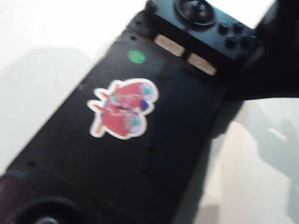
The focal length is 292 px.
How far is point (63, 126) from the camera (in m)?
0.148
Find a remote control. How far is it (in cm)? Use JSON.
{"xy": [140, 145], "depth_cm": 15.5}
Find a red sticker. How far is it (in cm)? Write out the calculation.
Position in the image: (122, 107)
Opposite edges: (94, 112), (153, 106)
Apparent span = sqrt((153 - 94)**2 + (112 - 106)**2) = 59 px
Physical span ~ 3.4 cm
Depth = focal length * physical span / apparent span = 292 * 3.4 / 59 = 16.8 cm
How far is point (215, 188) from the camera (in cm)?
19.8
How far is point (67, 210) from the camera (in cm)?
12.0
